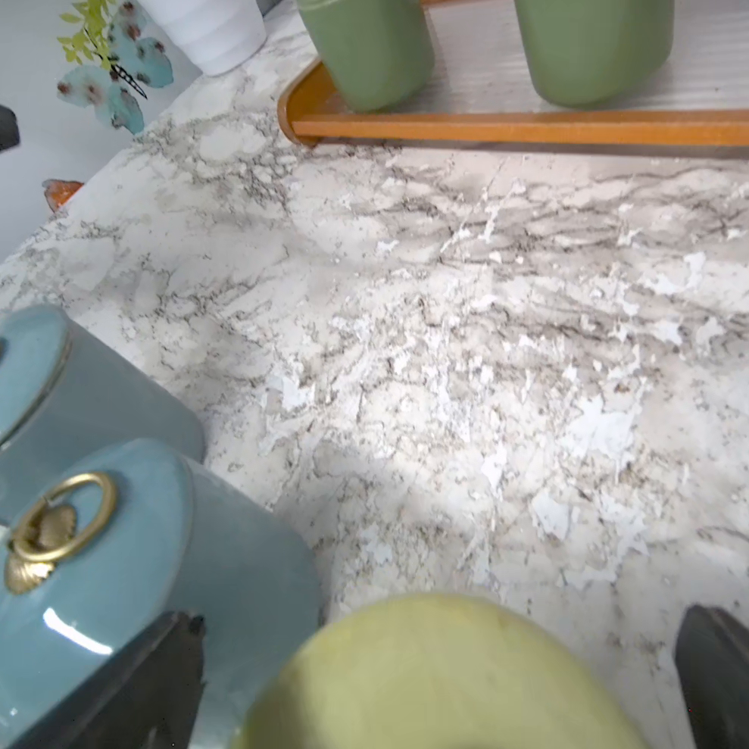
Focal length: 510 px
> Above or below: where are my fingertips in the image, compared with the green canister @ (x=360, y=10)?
Below
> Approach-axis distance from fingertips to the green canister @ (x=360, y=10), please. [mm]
294 millimetres
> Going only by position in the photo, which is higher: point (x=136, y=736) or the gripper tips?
The gripper tips
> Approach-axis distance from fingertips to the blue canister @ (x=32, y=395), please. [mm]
97 millimetres
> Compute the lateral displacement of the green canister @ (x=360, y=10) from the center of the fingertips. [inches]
1.9 inches left
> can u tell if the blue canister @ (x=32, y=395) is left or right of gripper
Left
